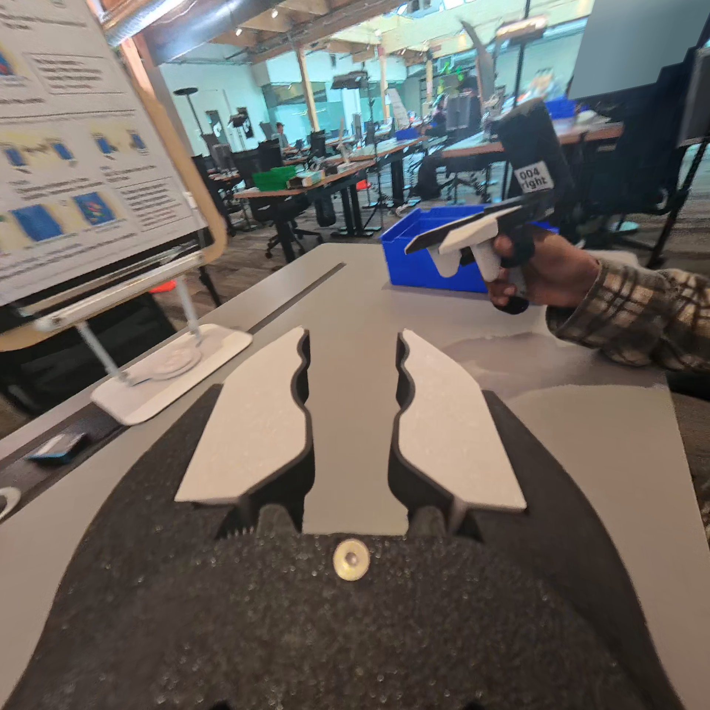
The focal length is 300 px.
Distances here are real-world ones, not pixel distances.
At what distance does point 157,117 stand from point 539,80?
229.35 inches

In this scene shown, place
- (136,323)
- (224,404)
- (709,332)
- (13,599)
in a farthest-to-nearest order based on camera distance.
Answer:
(136,323), (709,332), (13,599), (224,404)

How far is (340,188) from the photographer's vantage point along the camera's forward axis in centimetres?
257.1

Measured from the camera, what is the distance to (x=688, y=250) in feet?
6.594

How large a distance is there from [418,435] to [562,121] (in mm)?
2425

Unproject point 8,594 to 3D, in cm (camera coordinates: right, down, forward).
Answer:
(-30.4, 21.1, 26.2)

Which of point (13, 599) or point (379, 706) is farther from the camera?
point (13, 599)

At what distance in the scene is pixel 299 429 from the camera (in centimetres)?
7.8

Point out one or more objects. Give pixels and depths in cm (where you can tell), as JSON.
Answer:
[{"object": "grey table", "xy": [346, 292], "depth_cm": 63.6}, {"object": "blue box", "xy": [416, 257]}, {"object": "white base plate", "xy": [172, 368], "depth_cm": 48.8}]

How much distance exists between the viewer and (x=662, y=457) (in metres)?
0.267

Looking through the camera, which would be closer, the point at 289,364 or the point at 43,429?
the point at 289,364

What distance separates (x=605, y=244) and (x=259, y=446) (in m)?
2.687

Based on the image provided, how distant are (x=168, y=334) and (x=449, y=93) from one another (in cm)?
465.3

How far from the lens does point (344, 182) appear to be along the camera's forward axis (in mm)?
2610

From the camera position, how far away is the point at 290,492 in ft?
0.232

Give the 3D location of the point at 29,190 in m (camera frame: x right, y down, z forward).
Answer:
(-0.342, -0.173, 0.313)

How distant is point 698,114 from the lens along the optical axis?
1137 mm

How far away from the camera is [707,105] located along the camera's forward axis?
3.657 ft
